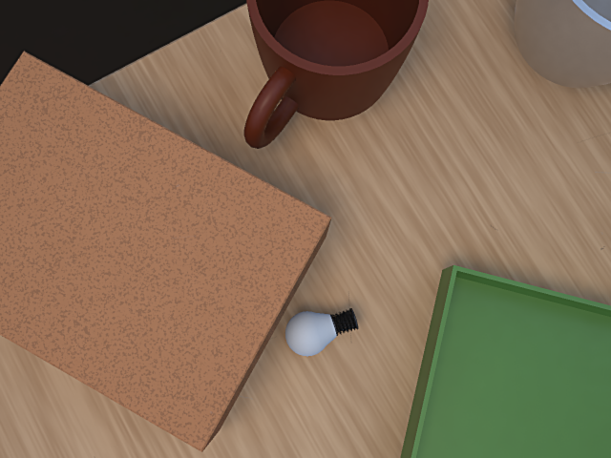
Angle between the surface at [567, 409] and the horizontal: 0 deg
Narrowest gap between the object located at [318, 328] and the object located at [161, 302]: 0.5 centimeters
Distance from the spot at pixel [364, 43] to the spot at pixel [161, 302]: 18.6 centimeters
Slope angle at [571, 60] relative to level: 83 deg
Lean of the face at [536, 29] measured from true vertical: 8 deg
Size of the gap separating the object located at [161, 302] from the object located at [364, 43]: 1.6 centimeters
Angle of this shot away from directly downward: 10 deg
